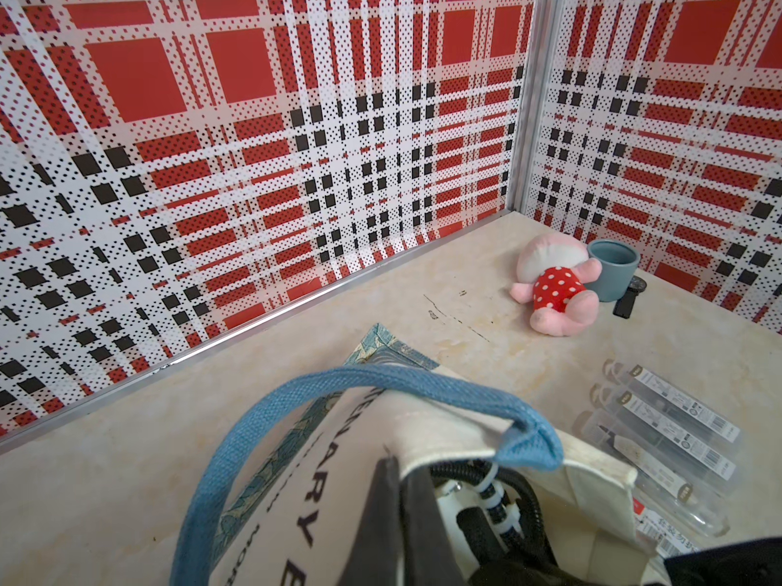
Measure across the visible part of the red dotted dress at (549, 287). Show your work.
True size: about 5.5 cm
Edges: (539, 277), (566, 303)
Apparent size = sqrt((566 - 539)^2 + (303 - 277)^2) = 37 px
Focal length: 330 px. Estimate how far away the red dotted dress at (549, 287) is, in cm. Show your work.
Distance = focal length * true size / apparent size = 330 * 5.5 / 37 = 49.1 cm
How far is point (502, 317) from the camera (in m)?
0.542
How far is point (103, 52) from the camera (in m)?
0.343
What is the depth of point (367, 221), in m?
0.652
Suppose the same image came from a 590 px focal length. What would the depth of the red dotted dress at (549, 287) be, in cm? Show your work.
Distance = focal length * true size / apparent size = 590 * 5.5 / 37 = 87.7 cm
